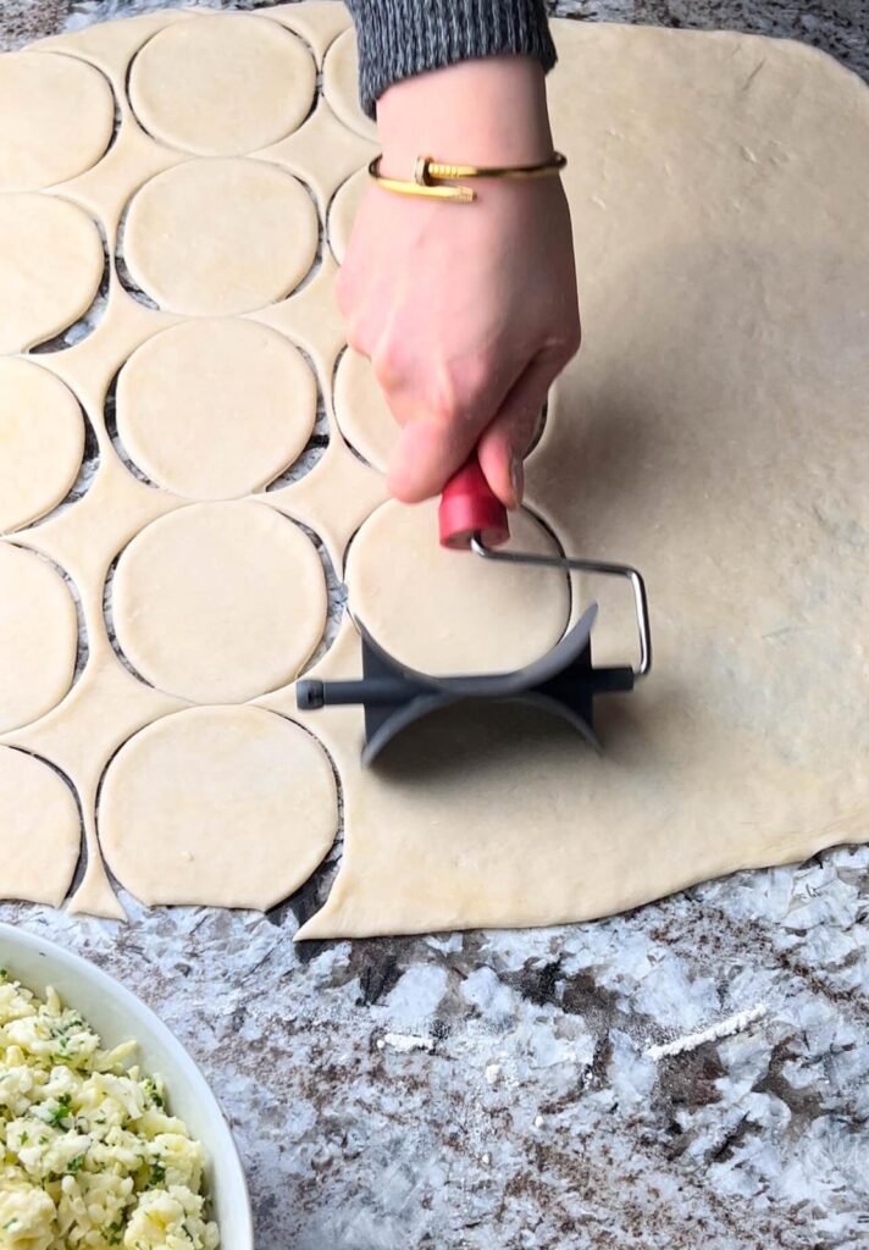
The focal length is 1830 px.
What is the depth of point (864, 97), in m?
0.767
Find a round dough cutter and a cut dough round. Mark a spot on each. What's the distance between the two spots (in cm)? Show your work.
Round dough cutter: pixel (524, 684), depth ≈ 62.2 cm
Cut dough round: pixel (219, 808), depth ≈ 64.1 cm
Gap in the image plane ≈ 11.5 cm
Depth gap = 64.1 - 62.2 = 1.9 cm
Total distance = √(gap in the image plane² + depth gap²) = √(11.5² + 1.9²) = 11.7 cm
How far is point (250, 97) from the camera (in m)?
0.761
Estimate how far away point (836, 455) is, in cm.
69.8
